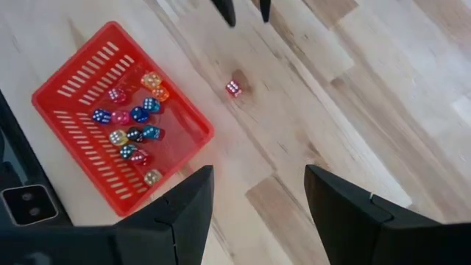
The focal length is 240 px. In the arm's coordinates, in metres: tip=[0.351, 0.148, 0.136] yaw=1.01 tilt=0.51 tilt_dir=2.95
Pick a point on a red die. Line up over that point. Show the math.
Red die: pixel (232, 87)
Spot straight below the gripper: (277, 165)
Offset right in the picture ≈ -0.045 m
Offset up in the picture ≈ 0.081 m
Picture right, in the arm's axes = (cos(yaw), sin(yaw)) = (cos(1.01), sin(1.01)) = (0.532, 0.847)
Picture up, in the arm's axes = (-sin(yaw), cos(yaw)) = (-0.847, 0.532)
Move = offset right * picture right + offset up * picture up = -0.045 * (0.532, 0.847) + 0.081 * (-0.847, 0.532) = (-0.093, 0.005) m
Target = tip + move = (0.351, 0.148) + (-0.093, 0.005) = (0.258, 0.153) m
Length of the move = sqrt((-0.093)^2 + 0.005^2) = 0.093 m
Lined up to begin with (within 0.02 m)? 0.093 >= 0.02, so no
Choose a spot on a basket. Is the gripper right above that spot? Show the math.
Basket: pixel (110, 63)
Spot straight below the gripper: (277, 165)
Offset right in the picture ≈ -0.175 m
Offset up in the picture ≈ 0.107 m
Picture right, in the arm's axes = (cos(yaw), sin(yaw)) = (cos(1.01), sin(1.01)) = (0.532, 0.847)
Picture up, in the arm's axes = (-sin(yaw), cos(yaw)) = (-0.847, 0.532)
Move = offset right * picture right + offset up * picture up = -0.175 * (0.532, 0.847) + 0.107 * (-0.847, 0.532) = (-0.184, -0.091) m
Target = tip + move = (0.351, 0.148) + (-0.184, -0.091) = (0.167, 0.057) m
Length of the move = sqrt((-0.184)^2 + (-0.091)^2) = 0.205 m
Lined up (within 0.02 m)? 0.205 >= 0.02, so no
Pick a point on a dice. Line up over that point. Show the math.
Dice: pixel (101, 115)
Spot straight below the gripper: (277, 165)
Offset right in the picture ≈ -0.191 m
Offset up in the picture ≈ 0.054 m
Picture right, in the arm's axes = (cos(yaw), sin(yaw)) = (cos(1.01), sin(1.01)) = (0.532, 0.847)
Picture up, in the arm's axes = (-sin(yaw), cos(yaw)) = (-0.847, 0.532)
Move = offset right * picture right + offset up * picture up = -0.191 * (0.532, 0.847) + 0.054 * (-0.847, 0.532) = (-0.147, -0.133) m
Target = tip + move = (0.351, 0.148) + (-0.147, -0.133) = (0.204, 0.015) m
Length of the move = sqrt((-0.147)^2 + (-0.133)^2) = 0.198 m
Lined up to begin with (within 0.02 m)? 0.198 >= 0.02, so no
